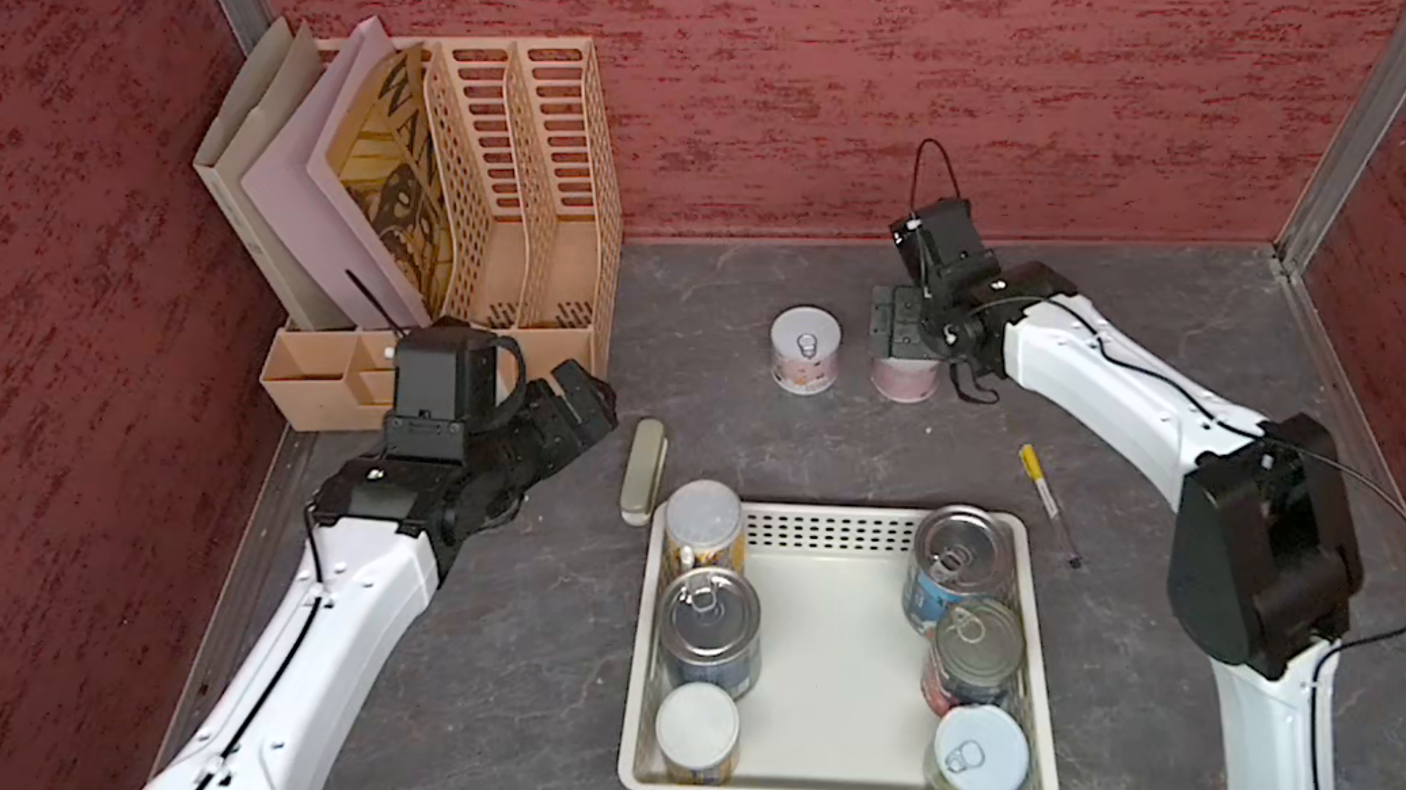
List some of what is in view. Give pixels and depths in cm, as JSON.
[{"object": "yellow can with white lid", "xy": [703, 528], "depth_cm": 82.7}, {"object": "small yellow white-lid can", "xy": [696, 728], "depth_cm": 78.6}, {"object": "dark navy red can", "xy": [980, 657], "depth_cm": 79.8}, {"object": "dark blue silver-top can", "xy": [707, 612], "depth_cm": 81.5}, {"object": "peach plastic desk organizer", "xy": [535, 120], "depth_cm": 111.6}, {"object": "beige file folder", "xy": [299, 299], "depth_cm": 99.1}]
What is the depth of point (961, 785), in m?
0.78
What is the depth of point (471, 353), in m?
0.64
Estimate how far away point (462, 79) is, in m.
1.08
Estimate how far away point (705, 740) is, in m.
0.78
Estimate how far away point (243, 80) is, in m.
0.95
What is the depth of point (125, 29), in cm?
83.3
